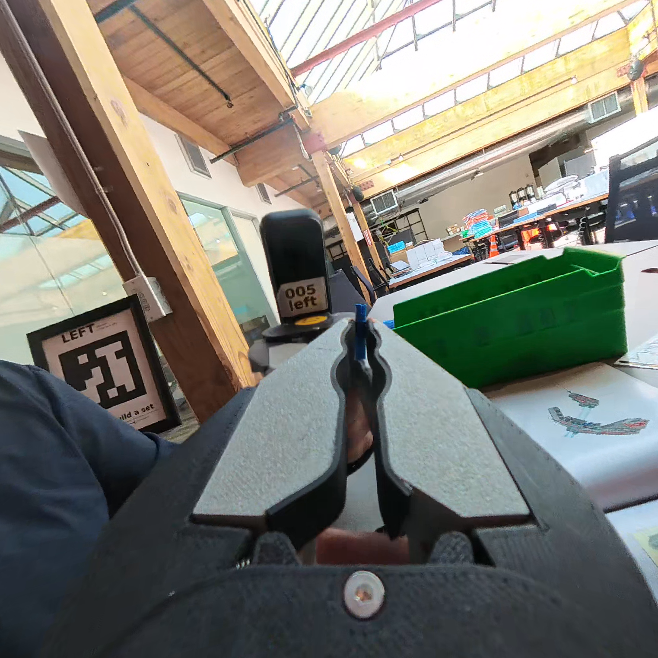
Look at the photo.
Find the depth of the surface at column 52, row 325. (Unit: cm) Answer in a sentence.
Answer:
Relative to the camera, the surface at column 52, row 325 sits at a depth of 82.5 cm.
distance from camera to the surface at column 196, row 179 in cm? Answer in a sentence.
Answer:
In this image, the depth of the surface at column 196, row 179 is roughly 422.2 cm.
Compare the depth of the surface at column 424, row 626 and the surface at column 417, row 354. Which is farther? Answer in a sentence.
Answer:
Between the surface at column 424, row 626 and the surface at column 417, row 354, the greater distance from the camera belongs to the surface at column 417, row 354.
How far does the camera sit from the surface at column 628, row 602 in cm? Answer in a sentence.
Answer:
The camera is separated from the surface at column 628, row 602 by 4.5 cm.
For this photo, is the surface at column 446, row 496 or the surface at column 134, row 10 closer to the camera? Answer in a sentence.
Answer:
Checking the surface at column 446, row 496 against the surface at column 134, row 10, the one with less depth is the surface at column 446, row 496.
